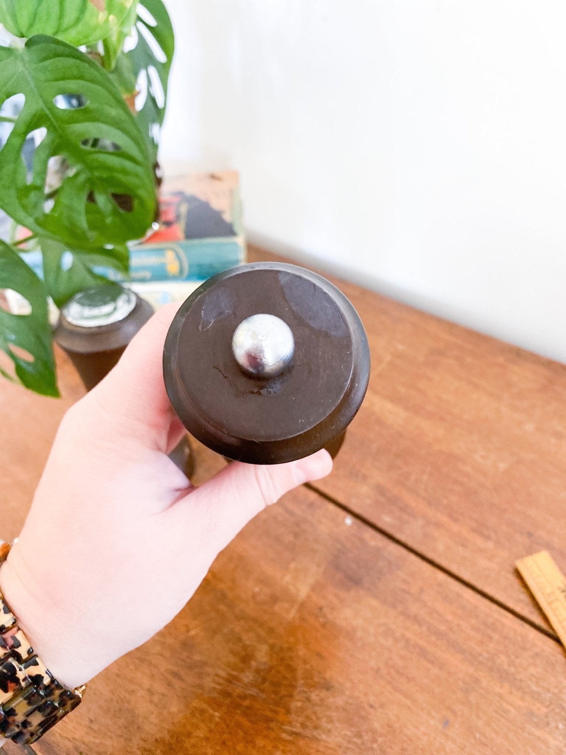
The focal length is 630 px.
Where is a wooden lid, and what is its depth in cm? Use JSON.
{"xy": [282, 395], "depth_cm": 18.3}
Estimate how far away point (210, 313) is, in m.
0.188
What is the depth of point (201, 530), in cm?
22.1
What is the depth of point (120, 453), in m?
0.221
